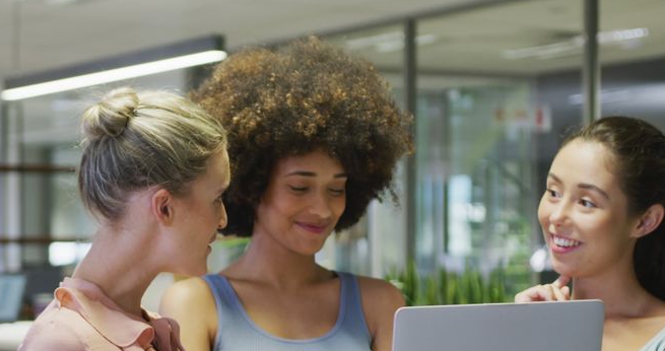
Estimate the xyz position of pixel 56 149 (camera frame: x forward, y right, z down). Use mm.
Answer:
(17329, -4065, -385)

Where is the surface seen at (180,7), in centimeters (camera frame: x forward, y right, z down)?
(769, -99, -109)

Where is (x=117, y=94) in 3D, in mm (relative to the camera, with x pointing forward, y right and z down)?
(1565, -285, -107)

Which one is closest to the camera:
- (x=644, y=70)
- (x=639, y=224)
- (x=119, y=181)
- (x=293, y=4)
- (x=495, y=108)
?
(x=119, y=181)

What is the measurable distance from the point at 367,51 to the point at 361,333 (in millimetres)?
4923

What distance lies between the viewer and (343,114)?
214 cm

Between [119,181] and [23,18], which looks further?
[23,18]

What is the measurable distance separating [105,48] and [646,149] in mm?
7813

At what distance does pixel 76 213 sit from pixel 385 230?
960 centimetres

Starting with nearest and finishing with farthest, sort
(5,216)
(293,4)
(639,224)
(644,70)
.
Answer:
(639,224), (644,70), (293,4), (5,216)

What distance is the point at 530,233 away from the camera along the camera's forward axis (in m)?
5.94

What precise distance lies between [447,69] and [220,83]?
170 inches

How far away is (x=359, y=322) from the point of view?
2.02 m

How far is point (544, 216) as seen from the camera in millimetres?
1967

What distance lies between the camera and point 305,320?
6.55ft

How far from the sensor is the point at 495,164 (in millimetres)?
6183

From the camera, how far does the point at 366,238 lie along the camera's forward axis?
7.02 m

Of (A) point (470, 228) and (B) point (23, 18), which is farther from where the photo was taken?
(B) point (23, 18)

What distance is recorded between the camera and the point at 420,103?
6.61 metres

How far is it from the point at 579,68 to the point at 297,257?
378 cm

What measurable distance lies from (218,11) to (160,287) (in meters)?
4.29

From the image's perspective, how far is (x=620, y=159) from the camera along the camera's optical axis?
1.95 m

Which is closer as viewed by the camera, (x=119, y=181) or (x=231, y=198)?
(x=119, y=181)
